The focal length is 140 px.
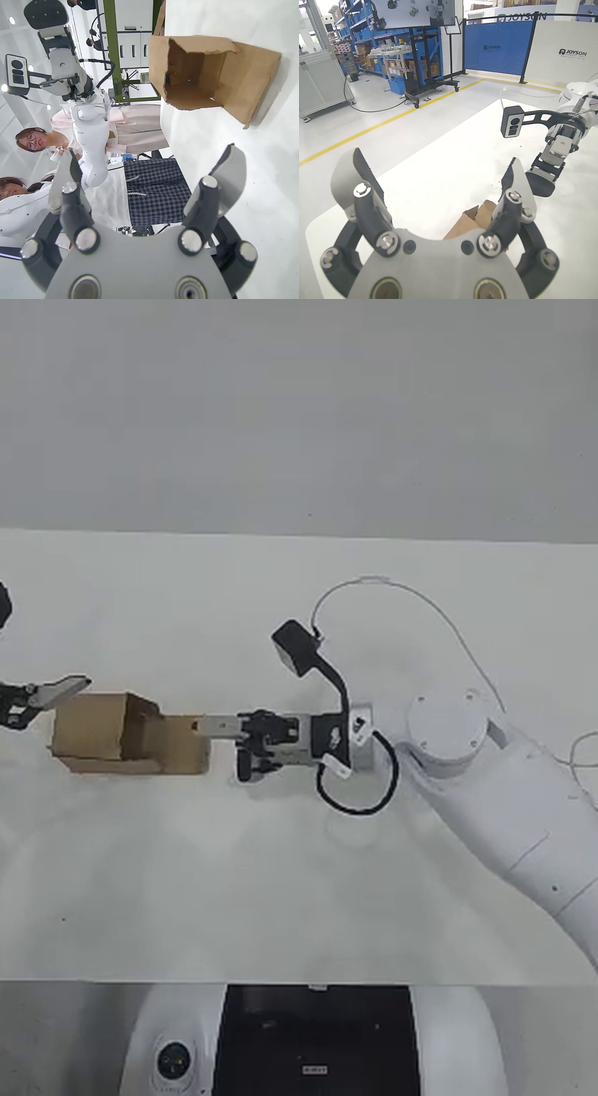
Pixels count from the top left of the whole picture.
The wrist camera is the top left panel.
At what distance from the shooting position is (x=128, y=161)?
833mm

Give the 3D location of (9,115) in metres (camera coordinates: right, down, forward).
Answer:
(-3.875, -0.935, 3.478)

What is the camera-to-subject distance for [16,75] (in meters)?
0.220

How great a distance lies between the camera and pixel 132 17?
1.117 meters

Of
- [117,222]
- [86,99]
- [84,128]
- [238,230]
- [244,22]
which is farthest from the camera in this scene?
[117,222]

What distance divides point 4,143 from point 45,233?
196.35 inches

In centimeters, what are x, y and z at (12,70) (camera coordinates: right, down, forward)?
(-24.4, -13.9, 21.6)

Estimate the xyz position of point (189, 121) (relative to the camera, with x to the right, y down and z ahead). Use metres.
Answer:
(0.089, -0.063, 0.315)

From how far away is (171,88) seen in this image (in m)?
0.236

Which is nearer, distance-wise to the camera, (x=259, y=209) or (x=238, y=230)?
(x=259, y=209)

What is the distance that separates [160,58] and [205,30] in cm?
9.5

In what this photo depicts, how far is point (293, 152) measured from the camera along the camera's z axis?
4.64 inches

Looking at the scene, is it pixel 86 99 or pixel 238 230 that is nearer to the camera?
pixel 238 230

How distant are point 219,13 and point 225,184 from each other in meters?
0.224

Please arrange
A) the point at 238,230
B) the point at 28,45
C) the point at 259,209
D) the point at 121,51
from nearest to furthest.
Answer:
the point at 259,209
the point at 238,230
the point at 121,51
the point at 28,45

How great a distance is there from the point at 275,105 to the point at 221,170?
4.21 inches

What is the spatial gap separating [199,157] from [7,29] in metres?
6.186

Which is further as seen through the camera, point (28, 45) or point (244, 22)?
point (28, 45)

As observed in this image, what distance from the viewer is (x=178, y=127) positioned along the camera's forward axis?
1.261ft

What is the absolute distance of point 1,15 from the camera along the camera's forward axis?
119.38 inches

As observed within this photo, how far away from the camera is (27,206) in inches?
15.64

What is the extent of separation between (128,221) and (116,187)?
6.88 inches

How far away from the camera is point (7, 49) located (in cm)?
332.3
